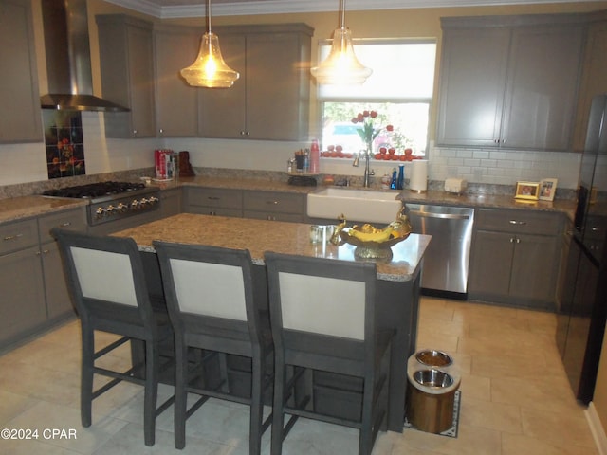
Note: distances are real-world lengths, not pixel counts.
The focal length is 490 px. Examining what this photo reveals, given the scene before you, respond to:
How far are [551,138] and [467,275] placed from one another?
1369 mm

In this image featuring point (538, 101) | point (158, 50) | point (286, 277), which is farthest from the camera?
point (158, 50)

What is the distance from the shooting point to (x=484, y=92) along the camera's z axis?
430 cm

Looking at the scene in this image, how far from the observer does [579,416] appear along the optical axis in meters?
2.77

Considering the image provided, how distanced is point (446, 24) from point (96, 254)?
3.54m

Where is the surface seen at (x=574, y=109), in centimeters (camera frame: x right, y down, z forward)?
(226, -98, 410)

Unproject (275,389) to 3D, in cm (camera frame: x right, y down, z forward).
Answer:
(-13, 73, 221)

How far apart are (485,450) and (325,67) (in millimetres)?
2108

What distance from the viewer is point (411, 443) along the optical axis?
2516 millimetres

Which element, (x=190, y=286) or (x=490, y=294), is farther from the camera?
(x=490, y=294)

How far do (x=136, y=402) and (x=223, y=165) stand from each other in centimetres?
331

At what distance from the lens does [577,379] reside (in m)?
2.92

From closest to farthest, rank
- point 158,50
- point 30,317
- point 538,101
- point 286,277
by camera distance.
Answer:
point 286,277, point 30,317, point 538,101, point 158,50

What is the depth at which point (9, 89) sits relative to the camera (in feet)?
11.4

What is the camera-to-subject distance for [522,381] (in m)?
3.14

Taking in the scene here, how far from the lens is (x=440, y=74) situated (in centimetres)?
439

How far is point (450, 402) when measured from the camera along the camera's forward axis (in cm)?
259

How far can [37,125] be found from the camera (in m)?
3.69

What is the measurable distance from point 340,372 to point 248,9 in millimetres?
4239

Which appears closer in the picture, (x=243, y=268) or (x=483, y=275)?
(x=243, y=268)

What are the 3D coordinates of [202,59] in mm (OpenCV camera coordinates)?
(-550, -917, 2676)

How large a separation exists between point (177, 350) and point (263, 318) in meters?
0.46
